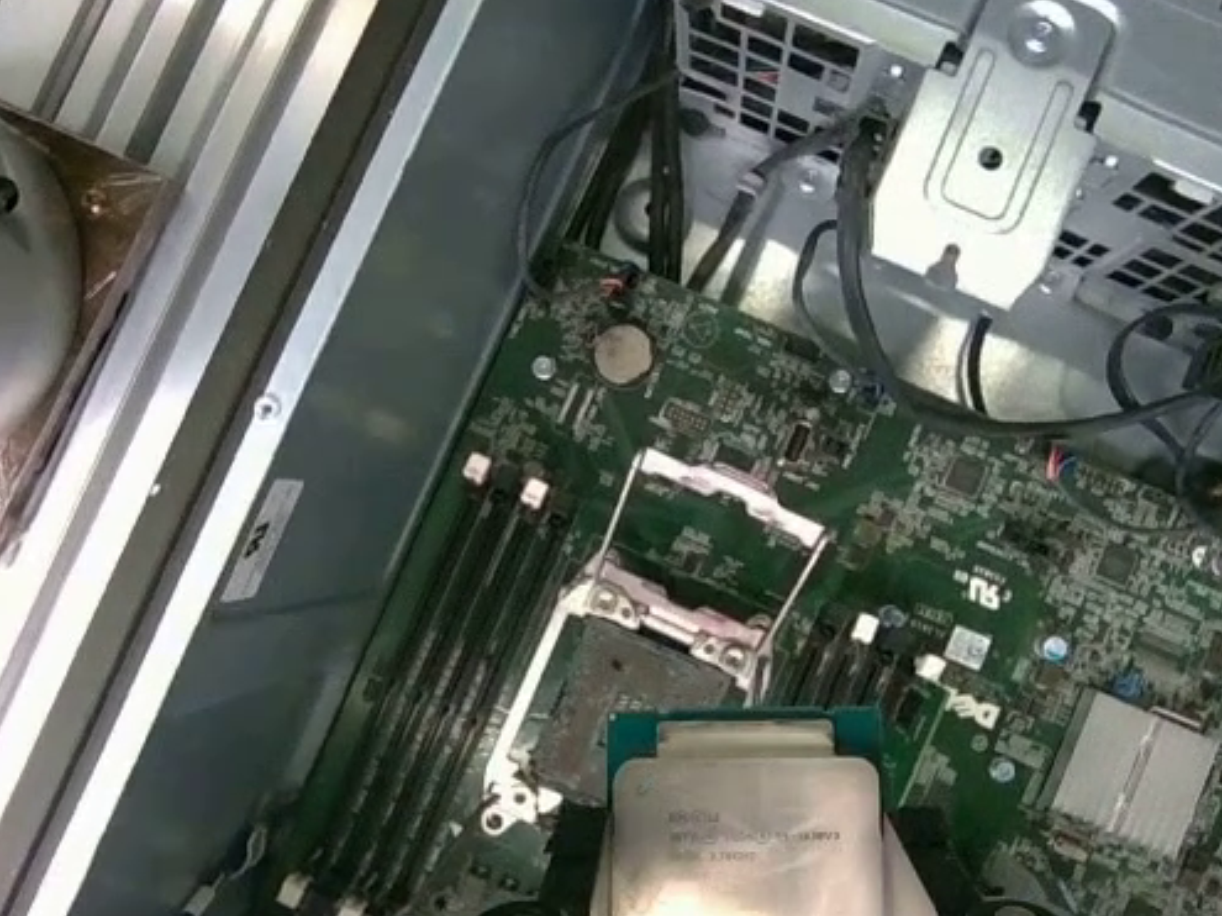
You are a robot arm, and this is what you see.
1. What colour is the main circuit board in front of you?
The main circuit board is green.
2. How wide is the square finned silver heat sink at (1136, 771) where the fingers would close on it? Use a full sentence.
In reality, the square finned silver heat sink at (1136, 771) is 4.6 cm wide.
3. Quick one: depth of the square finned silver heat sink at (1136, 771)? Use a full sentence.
Seen from the camera, the square finned silver heat sink at (1136, 771) lies at a depth of 31.5 cm.
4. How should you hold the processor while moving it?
By its edges, gently
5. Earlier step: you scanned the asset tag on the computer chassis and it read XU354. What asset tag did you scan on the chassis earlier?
XU354
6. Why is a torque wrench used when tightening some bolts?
It lets you tighten a bolt to a set torque, so it is neither too loose nor overtightened.
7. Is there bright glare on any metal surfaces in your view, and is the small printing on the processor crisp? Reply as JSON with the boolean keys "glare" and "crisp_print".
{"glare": true, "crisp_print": false}
